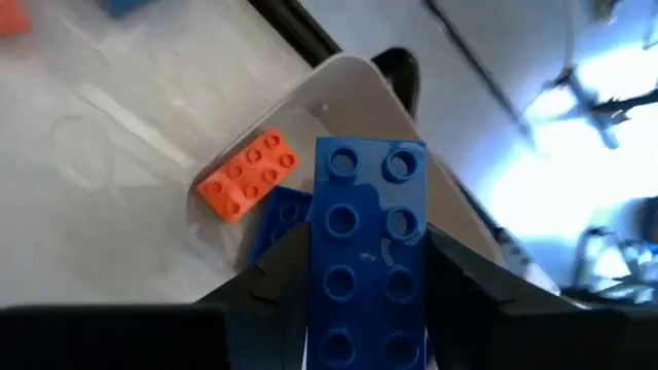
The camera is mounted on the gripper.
To put the orange block at <247, 176> where the long blue block at <366, 242> is, should it go right or left in the photo?
right
Is the orange block at <247, 176> thinner than 7.6 cm across?
Yes.
Measured from the camera, is the long blue block at <366, 242> farther or closer than the orange block at <247, 176>?
closer
On the screen, to get to the long blue block at <366, 242>, which vertical direction does the orange block at <247, 176> need to take?
down
